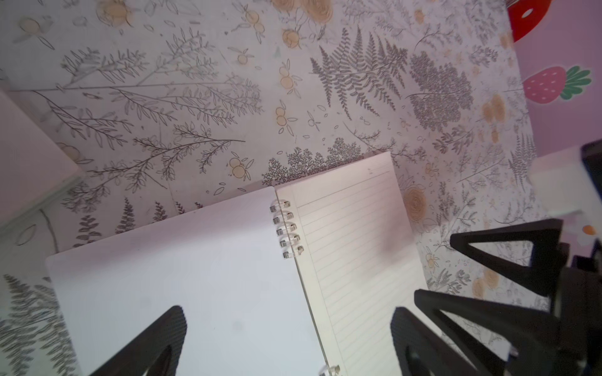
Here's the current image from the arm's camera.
Let me know how far beyond the point at (100, 238) the point at (245, 84) sits along the viewing direction. Give it in cm.
4.6 centimeters
How far from the point at (196, 230) is the point at (172, 122) (cm)?
7.6 centimeters
I wonder if the point at (502, 35) is further away from the camera than the point at (196, 230).
yes
how far away is the point at (245, 154) from the camera in this shot
Give it in cm.
17.3 centimeters
Depth to the point at (172, 122), please. Give it in cm.
15.4 centimeters
The point at (44, 118) — depth (cm)?
12.7 centimeters
What's the length of the vector from the point at (502, 35) to the point at (245, 84) (cm)?
49.4 centimeters
